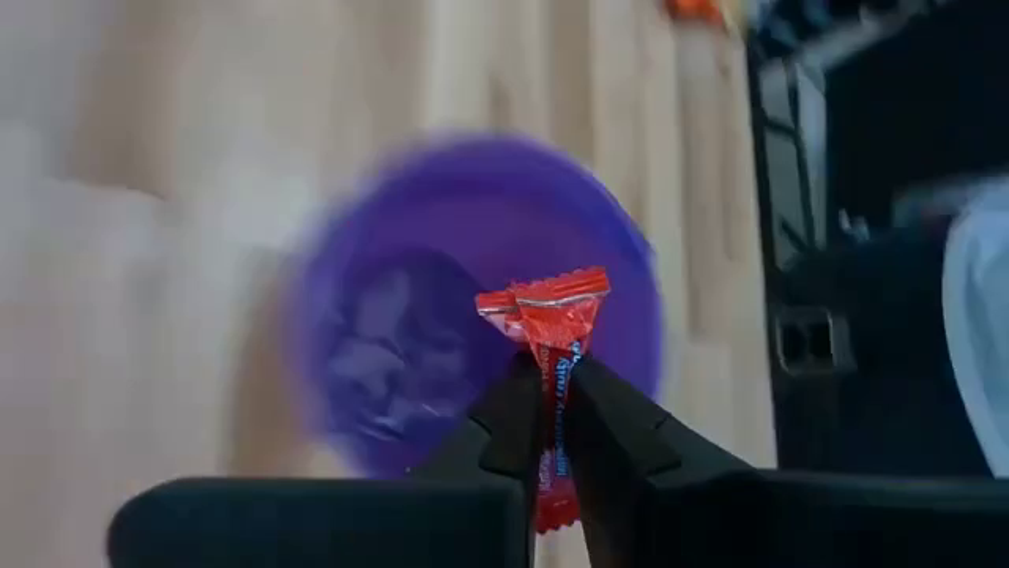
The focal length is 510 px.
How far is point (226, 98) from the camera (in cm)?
25.8
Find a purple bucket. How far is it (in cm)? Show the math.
Position in the image: (481, 213)
Endpoints: (292, 348), (642, 238)
Size in pixels = sqrt((642 - 292)^2 + (348 - 238)^2) = 367 px
Real size ≈ 17.8 cm
Depth = focal length * real size / size in pixels = 510 * 17.8 / 367 = 24.7 cm
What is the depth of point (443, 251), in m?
0.268
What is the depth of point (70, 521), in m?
0.205
